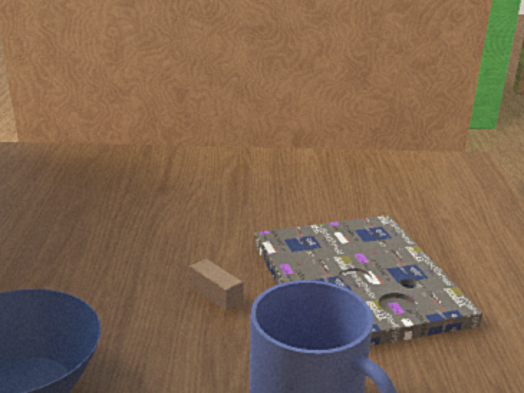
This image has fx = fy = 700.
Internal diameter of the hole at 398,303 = 3 centimetres
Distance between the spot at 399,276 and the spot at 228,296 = 16 centimetres
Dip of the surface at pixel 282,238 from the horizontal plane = 0°
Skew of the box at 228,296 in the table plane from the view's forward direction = 43°
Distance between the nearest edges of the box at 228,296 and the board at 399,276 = 4 centimetres
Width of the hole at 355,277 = 3 centimetres
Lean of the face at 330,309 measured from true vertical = 0°
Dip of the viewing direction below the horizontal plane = 27°
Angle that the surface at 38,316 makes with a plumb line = 28°
